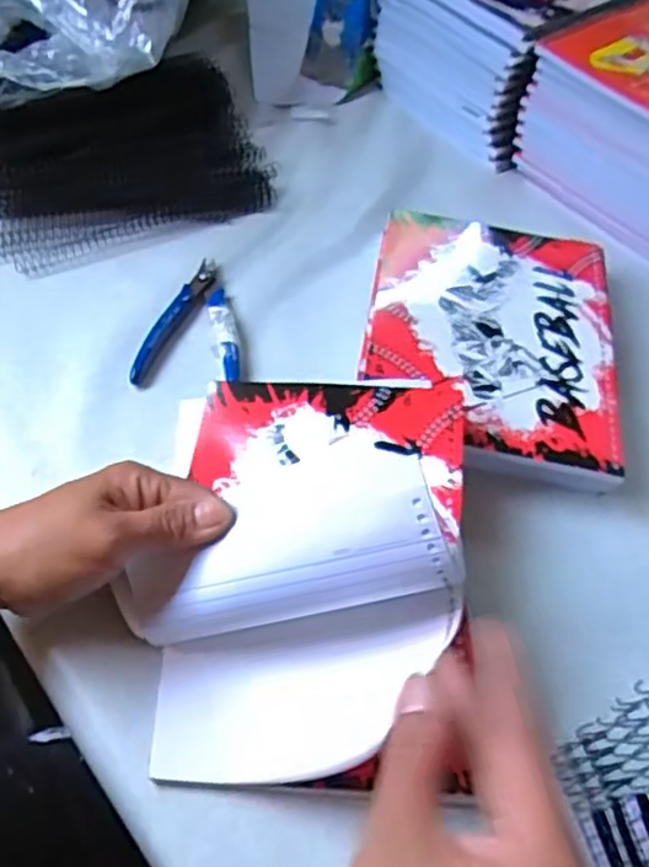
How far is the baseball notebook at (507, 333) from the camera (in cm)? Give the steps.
Edge pixels: (489, 225), (489, 463)
Actual span ≈ 15.4 cm
Apparent span = 463 - 225 = 238 px
Focal length ≈ 750 px
Distance from the camera = focal length · actual span / apparent span = 750 · 15.4 / 238 = 48.5 cm
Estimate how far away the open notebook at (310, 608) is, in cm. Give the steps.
Edge pixels: (287, 381), (287, 786)
Actual span ≈ 19.1 cm
Apparent span = 786 - 381 = 405 px
Distance from the camera = focal length · actual span / apparent span = 750 · 19.1 / 405 = 35.4 cm
